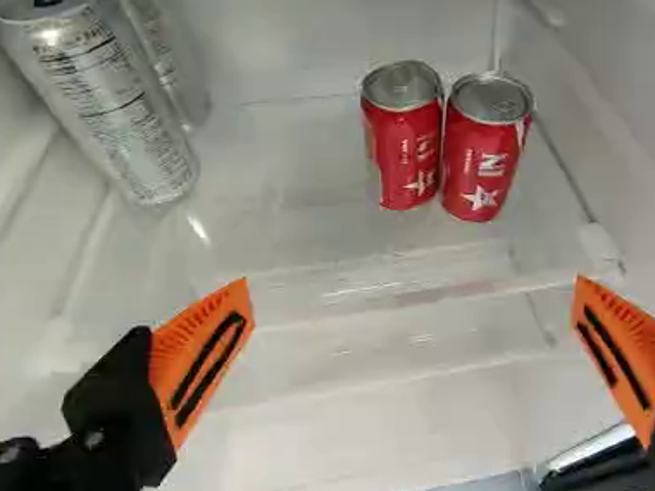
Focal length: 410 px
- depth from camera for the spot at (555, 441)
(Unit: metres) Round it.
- 0.46m or so.
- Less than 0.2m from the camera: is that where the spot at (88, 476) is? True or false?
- True
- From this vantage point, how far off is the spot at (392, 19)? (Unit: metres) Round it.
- Approximately 0.38m.
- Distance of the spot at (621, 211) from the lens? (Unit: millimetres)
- About 255mm.
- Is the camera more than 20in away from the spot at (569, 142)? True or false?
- False
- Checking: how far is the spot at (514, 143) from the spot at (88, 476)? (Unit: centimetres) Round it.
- Somewhere around 25cm.
